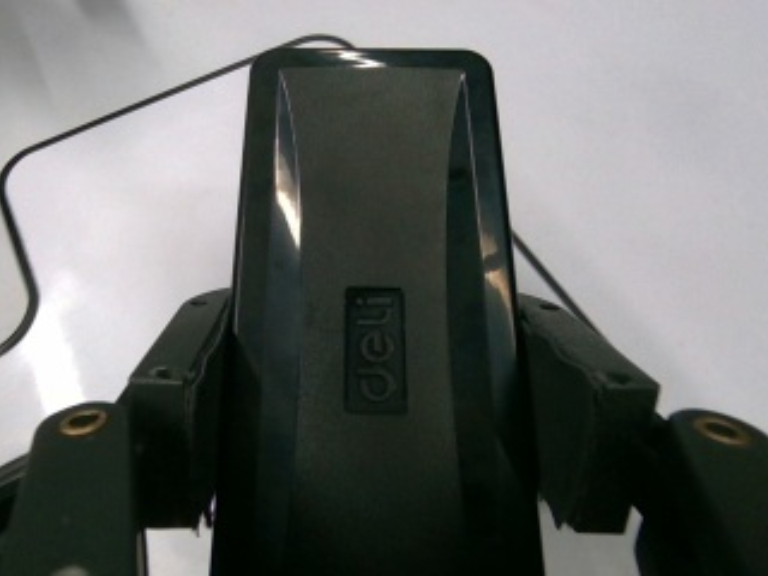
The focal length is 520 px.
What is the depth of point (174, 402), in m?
0.061
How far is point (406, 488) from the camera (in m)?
0.067
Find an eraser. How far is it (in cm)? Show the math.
Location: (370, 298)
Edges: (234, 312), (512, 312)
Size in the image = 512 - 234 = 278 px
Physical size ≈ 4.1 cm
Distance = focal length × physical size / size in the image = 520 × 4.1 / 278 = 7.7 cm
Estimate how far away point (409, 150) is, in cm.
8.5
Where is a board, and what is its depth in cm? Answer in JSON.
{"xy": [118, 217], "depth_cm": 19.9}
